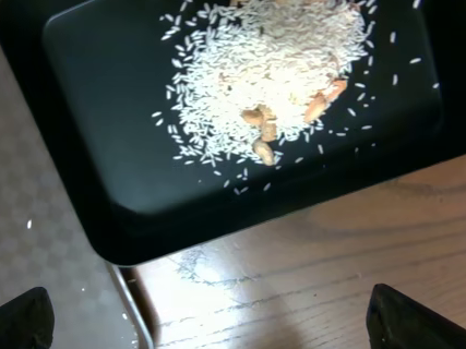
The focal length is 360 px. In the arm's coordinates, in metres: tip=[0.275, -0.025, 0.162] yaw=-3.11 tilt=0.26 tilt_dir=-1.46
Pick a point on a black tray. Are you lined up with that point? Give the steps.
Black tray: pixel (88, 53)
Going straight down, the gripper lands at: (209, 195)
Offset right in the image ≈ -0.085 m
Offset up in the image ≈ 0.101 m
Image right, in the arm's axes = (cos(yaw), sin(yaw)) = (cos(-3.11), sin(-3.11)) = (-1.000, -0.032)
Image up, in the arm's axes = (-sin(yaw), cos(yaw)) = (0.032, -1.000)
Move = offset right * image right + offset up * image up = -0.085 * (-1.000, -0.032) + 0.101 * (0.032, -1.000) = (0.088, -0.098) m
New position = tip + move = (0.275, -0.025) + (0.088, -0.098) = (0.363, -0.123) m
Distance to move = sqrt(0.088^2 + (-0.098)^2) = 0.132 m
Lined up (within 0.02 m)? 0.132 >= 0.02, so no
